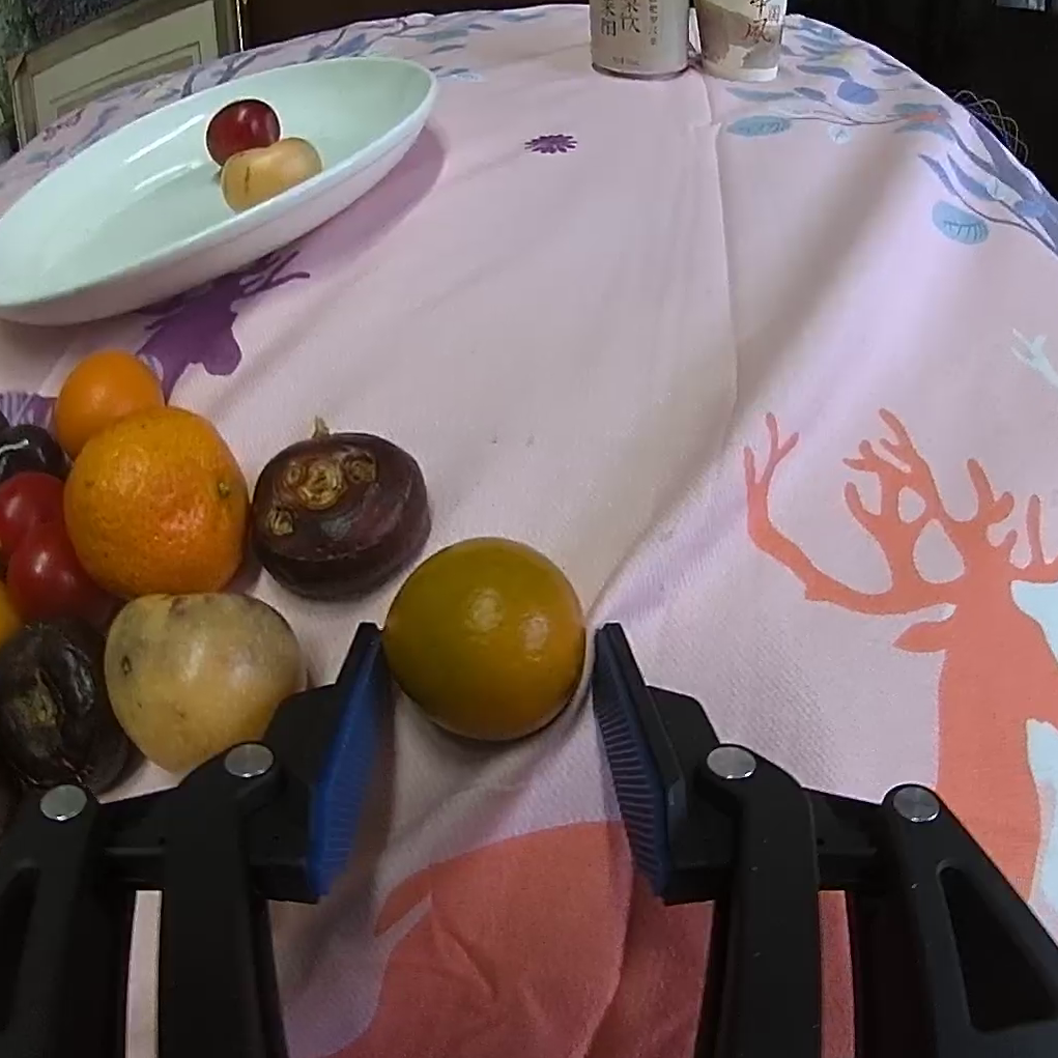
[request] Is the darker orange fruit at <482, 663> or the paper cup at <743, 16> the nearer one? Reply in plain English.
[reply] In the comparison between the darker orange fruit at <482, 663> and the paper cup at <743, 16>, the closer to the camera is the darker orange fruit.
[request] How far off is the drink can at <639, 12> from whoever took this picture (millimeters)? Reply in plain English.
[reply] Relative to the camera, the drink can at <639, 12> sits at a depth of 304 mm.
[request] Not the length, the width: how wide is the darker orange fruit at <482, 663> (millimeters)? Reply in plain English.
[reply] To fit around the darker orange fruit at <482, 663>, the fingers should spread 37 mm.
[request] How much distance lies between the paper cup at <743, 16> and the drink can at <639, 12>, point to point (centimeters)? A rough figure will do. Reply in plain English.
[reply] The estimated distance from the drink can at <639, 12> to the paper cup at <743, 16> is 7 cm.
